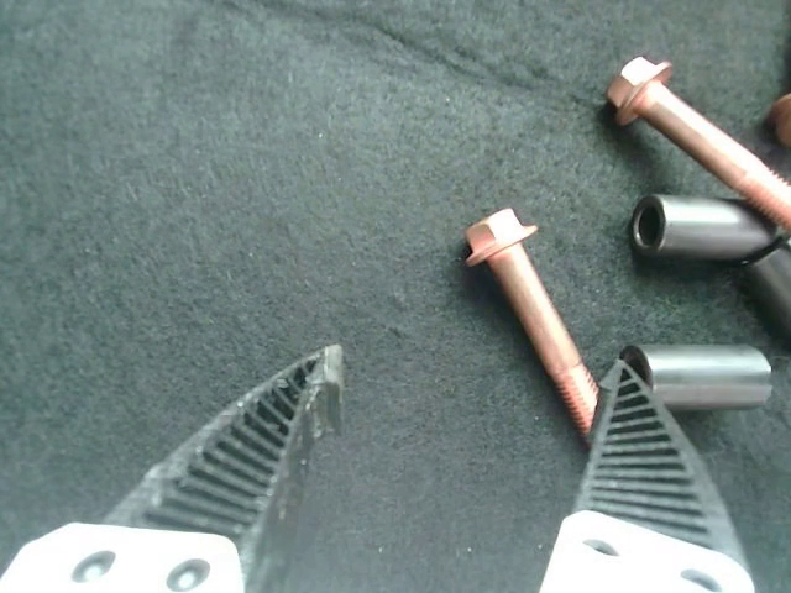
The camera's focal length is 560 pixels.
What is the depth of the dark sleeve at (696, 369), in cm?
14.9
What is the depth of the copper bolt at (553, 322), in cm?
15.3
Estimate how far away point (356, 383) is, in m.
0.152
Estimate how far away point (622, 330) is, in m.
0.162
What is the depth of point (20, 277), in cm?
14.8
